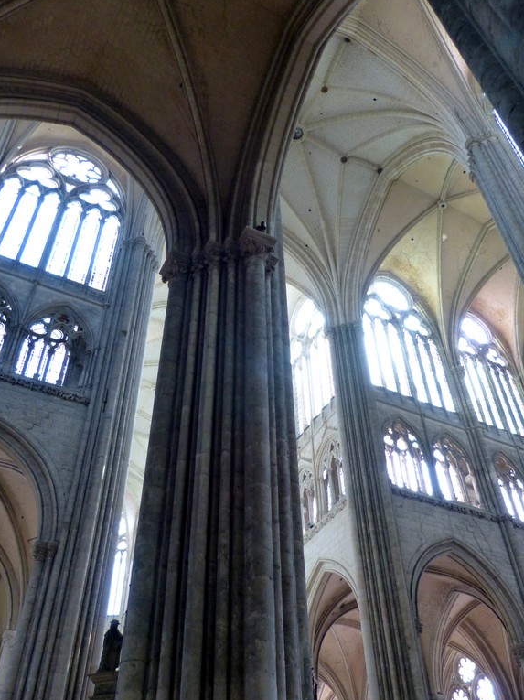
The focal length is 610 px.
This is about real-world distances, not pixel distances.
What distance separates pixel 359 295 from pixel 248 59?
9.14 meters

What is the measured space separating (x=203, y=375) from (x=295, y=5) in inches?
246

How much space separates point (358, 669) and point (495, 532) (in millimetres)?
7161

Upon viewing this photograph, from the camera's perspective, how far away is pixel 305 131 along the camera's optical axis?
17490mm

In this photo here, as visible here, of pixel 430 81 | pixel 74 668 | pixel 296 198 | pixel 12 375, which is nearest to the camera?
pixel 74 668

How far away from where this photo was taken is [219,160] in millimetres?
10259

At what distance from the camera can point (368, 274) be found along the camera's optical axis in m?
18.8

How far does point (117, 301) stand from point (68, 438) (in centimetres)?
383

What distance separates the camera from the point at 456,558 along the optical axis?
14548mm

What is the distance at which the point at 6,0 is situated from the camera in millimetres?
9241

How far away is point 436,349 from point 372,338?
2539mm

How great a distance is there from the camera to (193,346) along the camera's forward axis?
7.85m

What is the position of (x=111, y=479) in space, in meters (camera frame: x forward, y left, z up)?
(11.11, 2.75, -2.37)

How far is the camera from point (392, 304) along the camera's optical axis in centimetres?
2103

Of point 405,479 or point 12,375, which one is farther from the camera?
point 405,479

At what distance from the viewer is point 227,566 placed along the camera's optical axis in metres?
5.69

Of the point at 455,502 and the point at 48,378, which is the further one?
the point at 455,502

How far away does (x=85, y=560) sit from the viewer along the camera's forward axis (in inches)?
389

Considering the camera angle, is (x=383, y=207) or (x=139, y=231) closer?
(x=139, y=231)

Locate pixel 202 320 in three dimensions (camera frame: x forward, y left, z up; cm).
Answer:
(812, 79, 39)

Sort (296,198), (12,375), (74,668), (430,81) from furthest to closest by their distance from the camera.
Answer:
(296,198)
(430,81)
(12,375)
(74,668)

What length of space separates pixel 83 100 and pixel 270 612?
8721mm

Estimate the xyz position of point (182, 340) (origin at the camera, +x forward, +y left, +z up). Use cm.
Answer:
(807, 105, 12)
